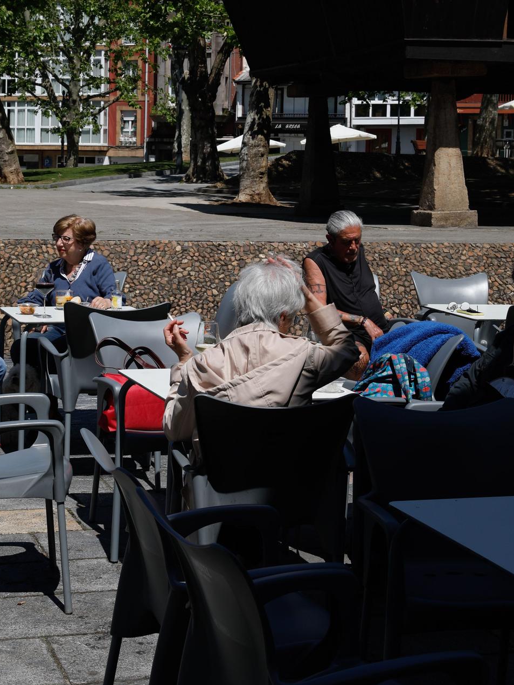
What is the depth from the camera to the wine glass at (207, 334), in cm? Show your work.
Edges: (214, 321), (202, 352)
Real size across the line of sight ~ 15.9 cm
Apparent size = sqrt((214 - 202)**2 + (352 - 321)**2) = 33 px
Focal length ~ 1170 px
Distance = focal length * real size / apparent size = 1170 * 15.9 / 33 = 563.7 cm
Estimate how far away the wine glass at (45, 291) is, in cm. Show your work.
Edges: (45, 279), (42, 323)
Real size across the line of sight ~ 31.8 cm
Apparent size = sqrt((45 - 42)**2 + (323 - 279)**2) = 44 px
Distance = focal length * real size / apparent size = 1170 * 31.8 / 44 = 845.6 cm
